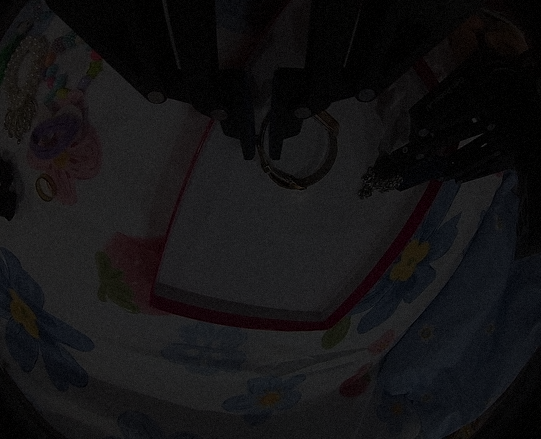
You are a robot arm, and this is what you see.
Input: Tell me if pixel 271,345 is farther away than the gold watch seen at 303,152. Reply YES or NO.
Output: YES
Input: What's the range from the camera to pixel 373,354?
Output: Its depth is about 329 mm.
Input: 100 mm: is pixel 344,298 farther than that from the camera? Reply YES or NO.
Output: YES
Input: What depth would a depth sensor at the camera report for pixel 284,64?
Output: Pixel 284,64 sits about 109 mm away.
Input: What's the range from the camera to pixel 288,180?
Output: It's 142 mm away.
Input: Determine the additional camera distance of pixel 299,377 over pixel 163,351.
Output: Estimated 75 mm.
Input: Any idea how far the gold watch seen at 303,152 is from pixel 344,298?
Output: It comes to 184 mm.
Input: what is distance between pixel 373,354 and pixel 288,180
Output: ~451 mm
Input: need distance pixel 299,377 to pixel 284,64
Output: My estimate is 410 mm.
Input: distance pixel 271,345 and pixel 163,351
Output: I get 144 mm.
